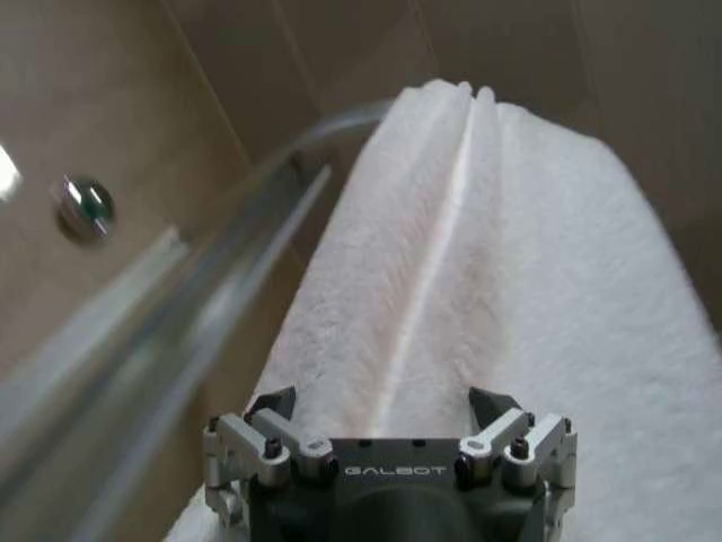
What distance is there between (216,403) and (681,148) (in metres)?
1.11

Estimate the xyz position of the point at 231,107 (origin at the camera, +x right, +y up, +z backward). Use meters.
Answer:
(-0.376, 0.362, -1.026)

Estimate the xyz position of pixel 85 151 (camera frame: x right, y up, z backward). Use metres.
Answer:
(-0.547, 0.187, -0.707)

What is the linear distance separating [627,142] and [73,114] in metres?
1.15

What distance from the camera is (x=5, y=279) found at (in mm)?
567

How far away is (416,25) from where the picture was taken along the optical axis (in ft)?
2.71

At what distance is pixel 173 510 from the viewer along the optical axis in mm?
695

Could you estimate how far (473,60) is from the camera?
0.82 m

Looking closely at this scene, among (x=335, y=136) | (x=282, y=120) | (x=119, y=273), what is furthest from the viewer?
(x=282, y=120)

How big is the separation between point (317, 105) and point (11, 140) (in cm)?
60.9

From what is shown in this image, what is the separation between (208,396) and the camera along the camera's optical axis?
820 millimetres

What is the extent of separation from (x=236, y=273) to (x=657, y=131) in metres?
0.89

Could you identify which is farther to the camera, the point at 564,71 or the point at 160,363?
the point at 564,71

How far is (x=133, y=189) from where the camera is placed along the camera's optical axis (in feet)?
2.54

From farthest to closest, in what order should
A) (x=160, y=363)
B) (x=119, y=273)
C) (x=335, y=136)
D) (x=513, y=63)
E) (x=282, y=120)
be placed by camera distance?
(x=282, y=120) > (x=513, y=63) > (x=119, y=273) > (x=335, y=136) > (x=160, y=363)

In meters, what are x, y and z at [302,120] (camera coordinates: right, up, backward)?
(-0.168, 0.322, -0.985)

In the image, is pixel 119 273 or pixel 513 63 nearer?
pixel 119 273

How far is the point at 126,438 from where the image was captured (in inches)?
10.23

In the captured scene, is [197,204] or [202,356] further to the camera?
[197,204]

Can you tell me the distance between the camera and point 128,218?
0.75 m

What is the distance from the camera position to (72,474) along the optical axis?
0.24 metres

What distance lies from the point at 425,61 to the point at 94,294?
77.8 cm
